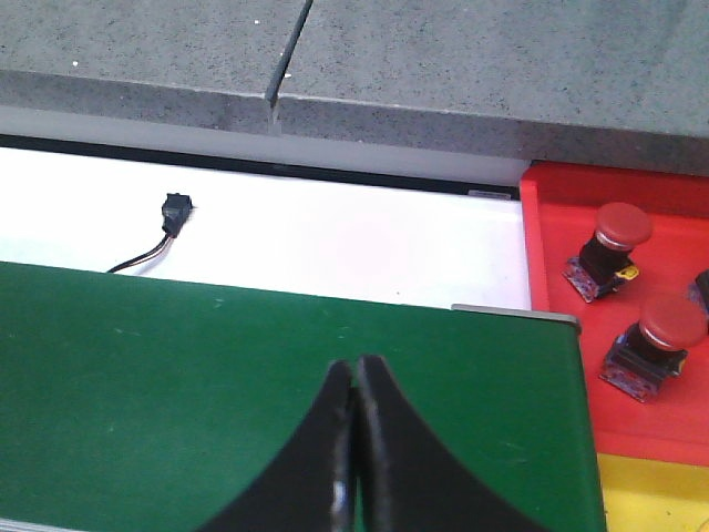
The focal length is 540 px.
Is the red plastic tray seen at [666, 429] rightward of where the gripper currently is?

Yes.

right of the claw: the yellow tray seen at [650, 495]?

Yes.

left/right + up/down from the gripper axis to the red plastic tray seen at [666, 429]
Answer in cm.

The alignment correction needed for the red plastic tray seen at [666, 429] in the end effector's frame is 20.2 centimeters to the right and 16.4 centimeters down.

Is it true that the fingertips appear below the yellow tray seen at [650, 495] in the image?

No.

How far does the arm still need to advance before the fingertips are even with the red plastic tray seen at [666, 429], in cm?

Moving straight along its axis, the tool tip reaches the level of the red plastic tray seen at [666, 429] after 20.1 centimeters.

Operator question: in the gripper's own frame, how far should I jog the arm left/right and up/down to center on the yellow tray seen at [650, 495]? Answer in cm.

Aligning the claw with the yellow tray seen at [650, 495] in gripper coordinates takes 17.8 centimeters to the right and 18.4 centimeters down.

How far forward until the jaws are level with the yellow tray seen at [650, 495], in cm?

The yellow tray seen at [650, 495] lies ahead of the gripper tips, along the gripper axis, by 16.5 centimeters.

